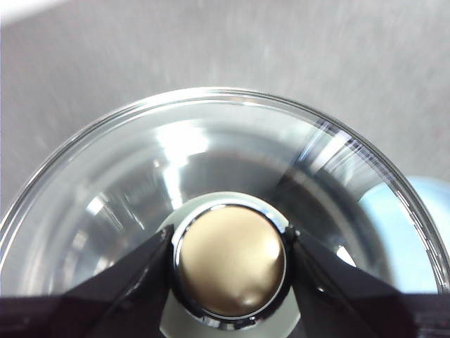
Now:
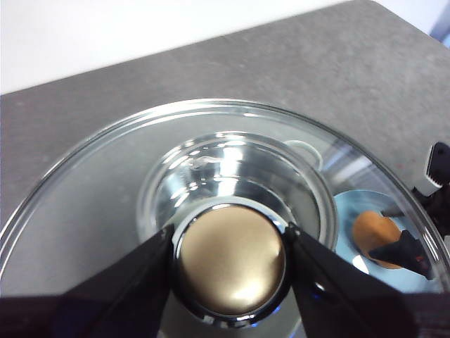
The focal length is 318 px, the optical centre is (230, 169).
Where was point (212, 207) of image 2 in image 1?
moved
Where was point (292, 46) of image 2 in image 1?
out of view
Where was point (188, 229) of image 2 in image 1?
moved
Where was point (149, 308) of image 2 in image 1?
on the gripper
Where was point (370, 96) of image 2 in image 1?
[384, 33]
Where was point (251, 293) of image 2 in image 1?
moved
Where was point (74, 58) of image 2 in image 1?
out of view
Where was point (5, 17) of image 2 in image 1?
out of view
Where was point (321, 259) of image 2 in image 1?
on the gripper
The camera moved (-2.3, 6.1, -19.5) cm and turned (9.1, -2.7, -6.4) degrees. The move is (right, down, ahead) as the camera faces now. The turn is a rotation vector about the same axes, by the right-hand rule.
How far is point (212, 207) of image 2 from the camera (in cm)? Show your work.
Match in image 1: it moved, so can't triangulate
Depth by eye: about 11.4 cm
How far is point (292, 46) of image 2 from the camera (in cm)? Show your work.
Match in image 1: out of view, so can't triangulate
Depth by eye: about 85.7 cm
